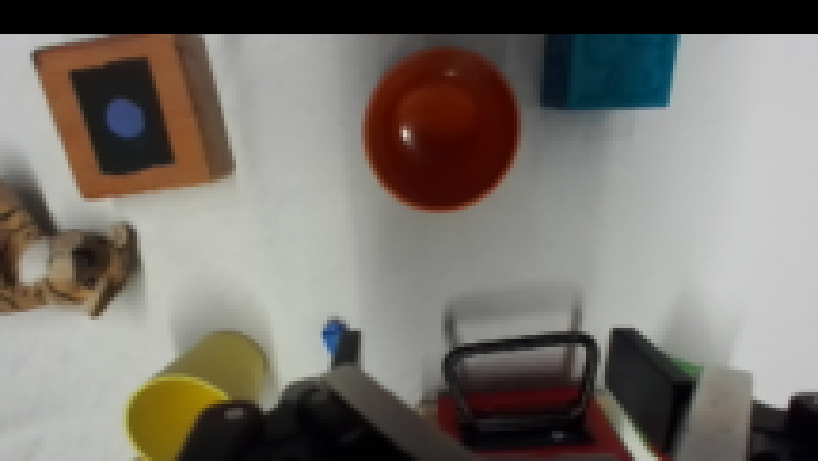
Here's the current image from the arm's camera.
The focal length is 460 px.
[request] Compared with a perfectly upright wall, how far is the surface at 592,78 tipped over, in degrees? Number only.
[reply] 88
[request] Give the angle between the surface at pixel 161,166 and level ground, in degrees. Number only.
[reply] 2
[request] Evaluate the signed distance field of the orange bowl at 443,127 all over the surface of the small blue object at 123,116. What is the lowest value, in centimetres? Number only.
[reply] 13.5
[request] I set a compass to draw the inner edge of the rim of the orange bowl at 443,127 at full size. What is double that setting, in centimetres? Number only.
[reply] 7.2
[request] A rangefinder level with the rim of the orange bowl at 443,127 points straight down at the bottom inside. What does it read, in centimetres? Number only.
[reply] 7.3
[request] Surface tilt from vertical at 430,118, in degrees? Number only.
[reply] 88
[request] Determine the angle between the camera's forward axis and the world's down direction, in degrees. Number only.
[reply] 13
